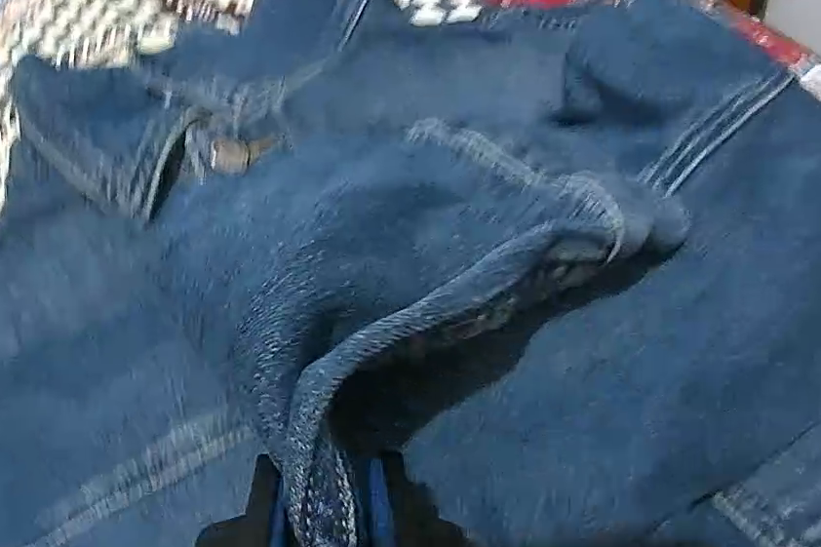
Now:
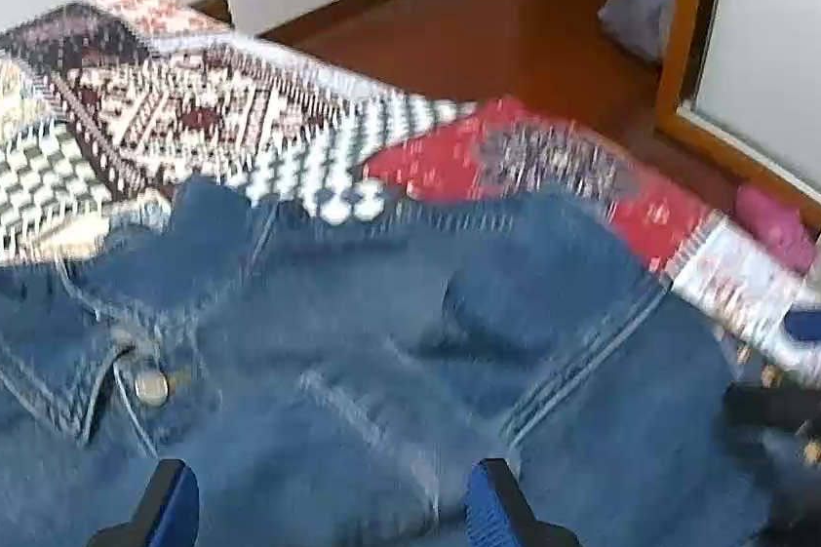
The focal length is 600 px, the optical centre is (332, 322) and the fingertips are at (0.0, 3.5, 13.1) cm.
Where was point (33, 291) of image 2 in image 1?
[94, 79]
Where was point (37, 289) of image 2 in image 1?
[98, 78]
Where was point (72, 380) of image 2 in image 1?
[136, 148]
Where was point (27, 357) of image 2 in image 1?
[83, 127]
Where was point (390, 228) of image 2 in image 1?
[490, 26]
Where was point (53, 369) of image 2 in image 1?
[113, 137]
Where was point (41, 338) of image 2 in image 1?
[101, 113]
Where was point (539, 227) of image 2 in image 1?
[656, 10]
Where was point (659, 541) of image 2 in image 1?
out of view
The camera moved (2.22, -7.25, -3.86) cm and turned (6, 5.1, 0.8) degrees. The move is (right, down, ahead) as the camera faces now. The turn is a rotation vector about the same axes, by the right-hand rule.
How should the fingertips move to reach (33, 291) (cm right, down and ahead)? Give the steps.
Same point in image 1: (94, 79)
Lens distortion: too large to triangulate
Depth: about 28.7 cm
Right of the camera: about -15.7 cm
Down from the camera: about -1.6 cm
Offset = (right, down, depth) - fingertips = (-15.7, -1.6, 28.7) - (0.0, 3.5, 13.1) = (-15.7, -5.1, 15.6) cm
Between the fingers? no
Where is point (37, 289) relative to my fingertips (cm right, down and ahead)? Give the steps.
Same point in image 1: (98, 78)
Lens distortion: too large to triangulate
Depth: about 28.9 cm
Right of the camera: about -15.6 cm
Down from the camera: about -1.8 cm
Offset = (right, down, depth) - fingertips = (-15.6, -1.8, 28.9) - (0.0, 3.5, 13.1) = (-15.6, -5.3, 15.8) cm
Between the fingers? no
